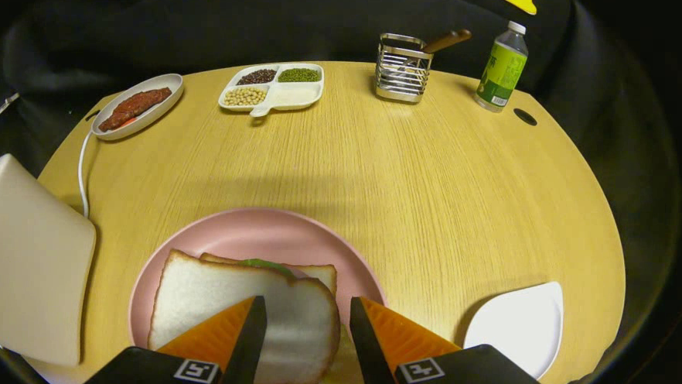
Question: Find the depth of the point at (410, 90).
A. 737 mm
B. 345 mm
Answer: B.

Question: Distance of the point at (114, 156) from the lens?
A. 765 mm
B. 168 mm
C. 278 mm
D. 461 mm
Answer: C.

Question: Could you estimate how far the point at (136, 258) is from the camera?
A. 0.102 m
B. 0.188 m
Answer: B.

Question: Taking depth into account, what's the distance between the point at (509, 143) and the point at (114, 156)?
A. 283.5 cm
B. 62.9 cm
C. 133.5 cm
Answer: B.

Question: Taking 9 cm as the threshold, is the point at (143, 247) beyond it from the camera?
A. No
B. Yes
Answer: B.

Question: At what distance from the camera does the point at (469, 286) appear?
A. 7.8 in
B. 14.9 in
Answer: A.

